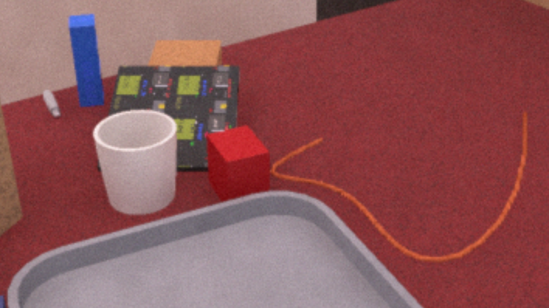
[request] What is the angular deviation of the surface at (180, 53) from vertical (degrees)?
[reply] 90 deg.
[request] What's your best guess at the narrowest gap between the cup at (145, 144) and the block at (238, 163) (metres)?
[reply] 0.023 m.
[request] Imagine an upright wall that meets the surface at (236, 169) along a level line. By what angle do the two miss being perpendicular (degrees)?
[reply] 90 deg.
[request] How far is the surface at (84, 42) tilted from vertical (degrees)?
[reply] 0 deg.
